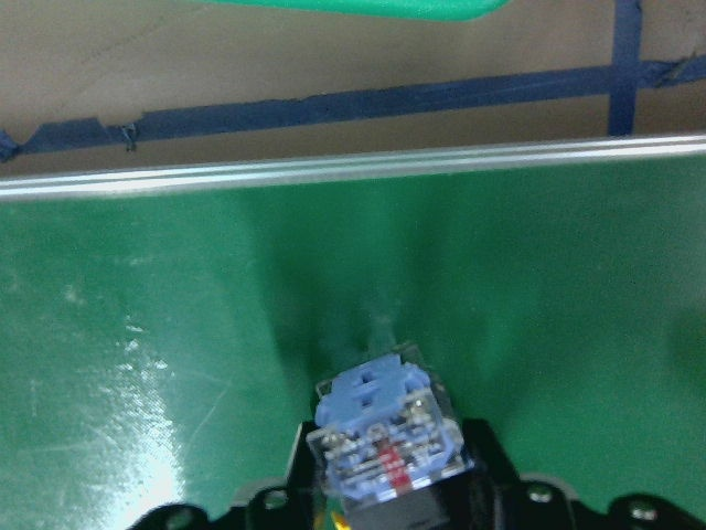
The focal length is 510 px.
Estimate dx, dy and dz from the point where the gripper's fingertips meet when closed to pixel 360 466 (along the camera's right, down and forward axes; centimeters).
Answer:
(-1.1, -0.8, -3.5)

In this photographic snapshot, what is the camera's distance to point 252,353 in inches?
5.65

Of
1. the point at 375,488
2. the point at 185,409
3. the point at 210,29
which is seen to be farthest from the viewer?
the point at 210,29

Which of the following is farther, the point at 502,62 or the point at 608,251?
the point at 502,62

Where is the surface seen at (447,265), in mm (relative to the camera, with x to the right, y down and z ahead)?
(24, 0, 136)

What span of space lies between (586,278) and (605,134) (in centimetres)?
8.4

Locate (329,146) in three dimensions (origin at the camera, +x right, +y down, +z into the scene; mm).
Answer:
(-10, -44, 189)

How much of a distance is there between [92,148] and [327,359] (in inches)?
4.64

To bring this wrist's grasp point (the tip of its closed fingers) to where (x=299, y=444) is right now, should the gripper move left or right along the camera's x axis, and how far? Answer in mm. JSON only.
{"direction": "left", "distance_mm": 26}

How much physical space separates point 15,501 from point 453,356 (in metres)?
0.141

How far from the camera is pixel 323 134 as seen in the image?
7.38 inches

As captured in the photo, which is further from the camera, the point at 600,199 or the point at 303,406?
the point at 303,406

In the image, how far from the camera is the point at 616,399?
152 millimetres

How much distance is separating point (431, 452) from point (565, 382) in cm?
4.9

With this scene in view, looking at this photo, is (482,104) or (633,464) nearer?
(633,464)

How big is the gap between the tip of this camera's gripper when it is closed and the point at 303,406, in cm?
3.3

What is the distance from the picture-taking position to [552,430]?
0.155 m

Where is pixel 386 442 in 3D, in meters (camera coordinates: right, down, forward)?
(0.008, 0.044, 0.127)

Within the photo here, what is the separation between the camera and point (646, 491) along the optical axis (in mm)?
166

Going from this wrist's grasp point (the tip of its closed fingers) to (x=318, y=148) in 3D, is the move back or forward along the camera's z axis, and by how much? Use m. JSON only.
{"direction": "forward", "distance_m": 0.029}

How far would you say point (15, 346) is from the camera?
13.8 centimetres

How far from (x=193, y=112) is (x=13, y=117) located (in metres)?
0.063

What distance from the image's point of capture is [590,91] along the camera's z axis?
7.36 inches

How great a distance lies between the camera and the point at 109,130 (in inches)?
7.22

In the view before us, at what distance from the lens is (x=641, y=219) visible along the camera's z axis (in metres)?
0.131

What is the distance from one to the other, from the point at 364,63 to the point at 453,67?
32 millimetres

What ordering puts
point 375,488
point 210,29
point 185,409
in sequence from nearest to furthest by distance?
point 375,488 < point 185,409 < point 210,29
